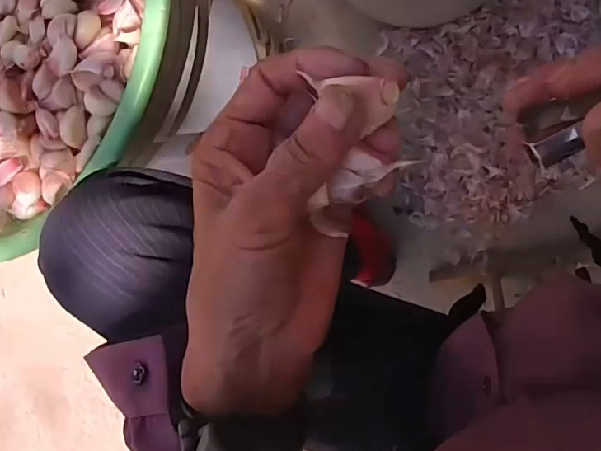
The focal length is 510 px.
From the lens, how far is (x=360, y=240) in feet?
2.089

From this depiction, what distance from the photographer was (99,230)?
28.7 cm

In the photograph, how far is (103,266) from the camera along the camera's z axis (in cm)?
28.2

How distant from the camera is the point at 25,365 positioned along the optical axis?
3.398 feet

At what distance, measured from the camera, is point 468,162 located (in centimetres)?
62.6

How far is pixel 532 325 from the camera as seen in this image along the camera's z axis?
1.045 ft

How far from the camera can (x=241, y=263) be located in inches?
7.14

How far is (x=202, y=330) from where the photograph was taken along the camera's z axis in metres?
0.202

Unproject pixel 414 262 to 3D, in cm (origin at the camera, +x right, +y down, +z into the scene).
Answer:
(16.0, 5.2, 70.0)

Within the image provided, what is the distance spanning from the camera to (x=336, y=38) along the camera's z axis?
69.6cm

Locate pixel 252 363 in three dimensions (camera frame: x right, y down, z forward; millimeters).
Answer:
(-21, 57, 205)

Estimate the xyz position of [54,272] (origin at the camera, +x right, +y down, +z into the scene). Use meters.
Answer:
(-0.158, 0.027, 0.294)
